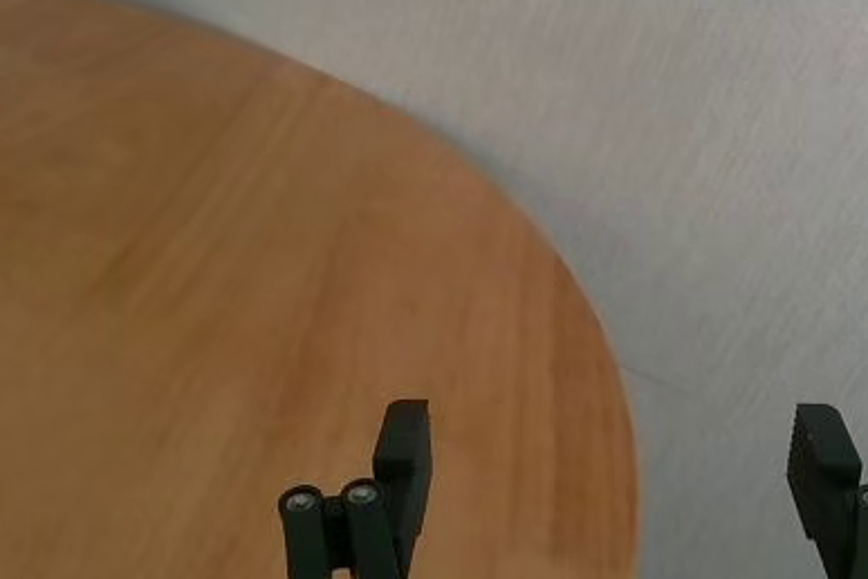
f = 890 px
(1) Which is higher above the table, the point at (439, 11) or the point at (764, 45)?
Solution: the point at (764, 45)
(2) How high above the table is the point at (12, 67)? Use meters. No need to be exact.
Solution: about 0.00 metres
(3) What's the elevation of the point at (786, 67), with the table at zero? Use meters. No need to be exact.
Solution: about 0.12 metres
